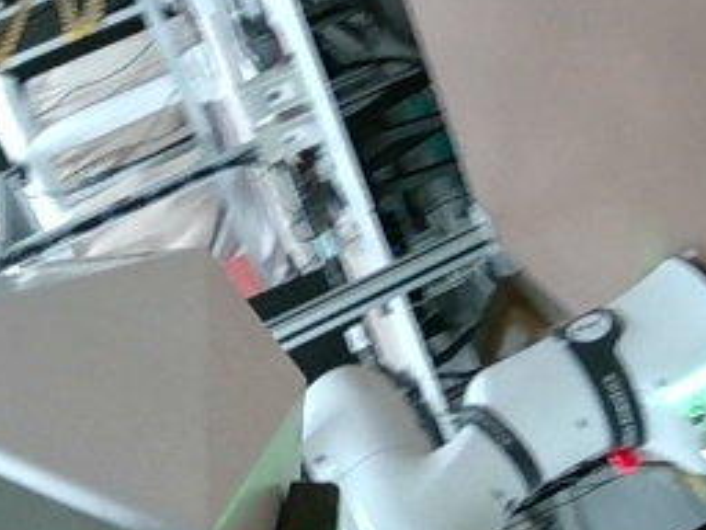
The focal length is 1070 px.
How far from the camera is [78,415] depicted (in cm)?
13.6

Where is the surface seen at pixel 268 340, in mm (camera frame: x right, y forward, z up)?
(-14, 180, -12)

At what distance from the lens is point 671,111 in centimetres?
92.6

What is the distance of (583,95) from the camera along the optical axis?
43.42 inches

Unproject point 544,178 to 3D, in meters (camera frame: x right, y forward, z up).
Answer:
(0.243, 1.353, 0.112)

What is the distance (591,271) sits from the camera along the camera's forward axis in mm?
1344

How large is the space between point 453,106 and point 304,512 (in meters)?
1.490

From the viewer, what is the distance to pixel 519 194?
4.907 feet

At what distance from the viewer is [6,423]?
13.1 cm

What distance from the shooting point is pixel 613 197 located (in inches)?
45.43

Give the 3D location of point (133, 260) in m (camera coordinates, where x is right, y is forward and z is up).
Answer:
(-0.037, 0.183, 0.001)

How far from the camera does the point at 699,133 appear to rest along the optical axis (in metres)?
0.895

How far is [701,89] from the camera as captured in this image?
0.854 metres

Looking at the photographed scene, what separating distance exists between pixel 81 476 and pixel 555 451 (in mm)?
887
